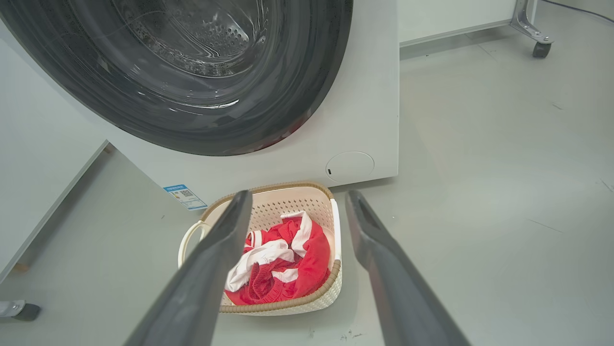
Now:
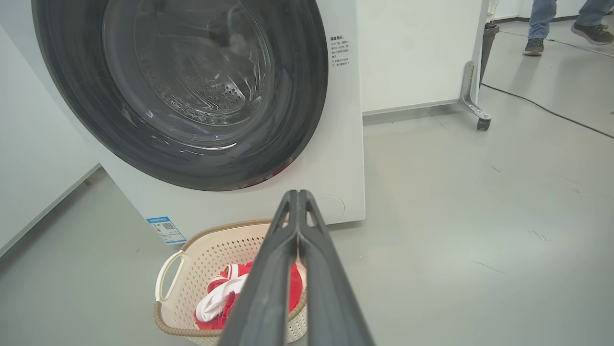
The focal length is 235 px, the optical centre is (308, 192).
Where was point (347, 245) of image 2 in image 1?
[377, 204]
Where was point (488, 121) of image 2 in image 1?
[548, 45]
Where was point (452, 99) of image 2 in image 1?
[501, 20]
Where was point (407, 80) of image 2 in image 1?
out of view
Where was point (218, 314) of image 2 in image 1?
[245, 284]
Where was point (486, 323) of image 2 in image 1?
[540, 291]
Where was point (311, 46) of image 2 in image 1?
out of view
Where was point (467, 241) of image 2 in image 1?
[520, 197]
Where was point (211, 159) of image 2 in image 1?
[214, 119]
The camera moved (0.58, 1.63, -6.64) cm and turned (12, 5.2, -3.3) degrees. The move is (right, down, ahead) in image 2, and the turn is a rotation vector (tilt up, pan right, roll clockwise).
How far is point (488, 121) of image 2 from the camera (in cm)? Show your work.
Match in image 1: (548, 45)
Lens distortion: too large to triangulate
Depth ~ 92.5 cm
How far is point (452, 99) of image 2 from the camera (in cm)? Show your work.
Match in image 1: (501, 20)
Lens distortion: too large to triangulate
Depth ~ 105.0 cm
